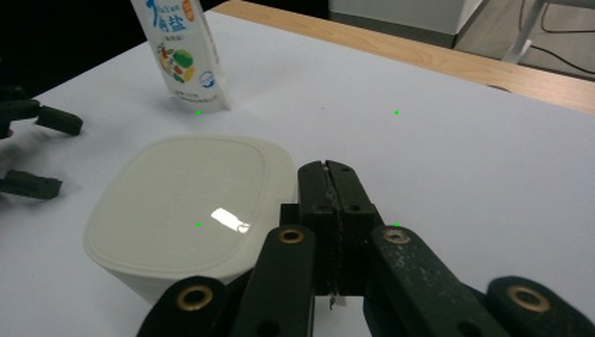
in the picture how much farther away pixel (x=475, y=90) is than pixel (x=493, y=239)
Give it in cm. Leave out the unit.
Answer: 11.6
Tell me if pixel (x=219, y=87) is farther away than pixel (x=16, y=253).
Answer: yes
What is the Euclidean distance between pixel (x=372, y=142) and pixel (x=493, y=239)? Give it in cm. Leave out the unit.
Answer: 13.0
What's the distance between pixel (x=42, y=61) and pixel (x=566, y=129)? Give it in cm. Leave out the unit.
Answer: 91.5
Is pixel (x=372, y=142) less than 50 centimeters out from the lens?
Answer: yes
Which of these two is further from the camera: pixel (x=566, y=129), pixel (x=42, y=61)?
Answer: pixel (x=42, y=61)
